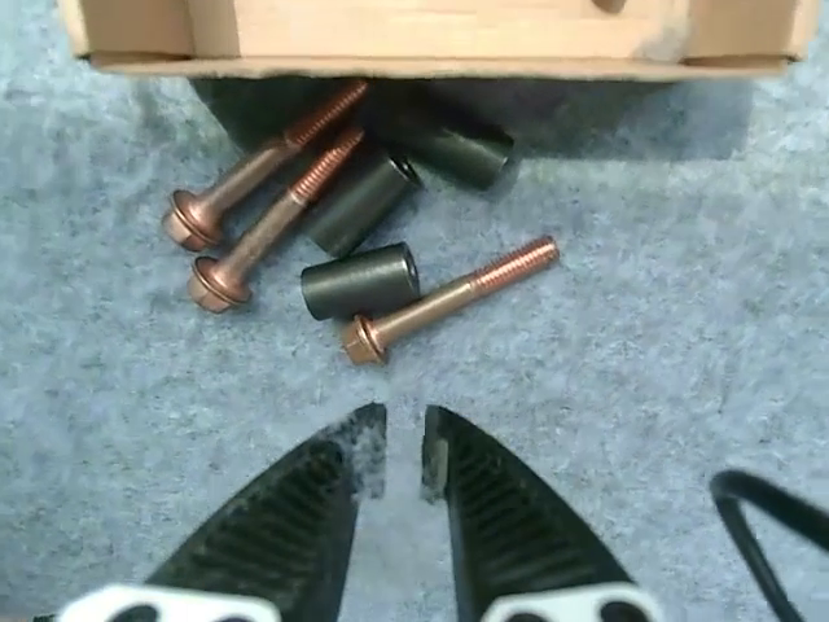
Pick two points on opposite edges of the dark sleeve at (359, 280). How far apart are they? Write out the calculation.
True size ≈ 2.2 cm
Edge pixels: (352, 254), (369, 317)
Size in pixels = √((369 − 352)² + (317 − 254)²) = 65 px
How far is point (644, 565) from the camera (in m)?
0.24
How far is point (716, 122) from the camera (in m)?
0.17
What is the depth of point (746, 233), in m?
0.18
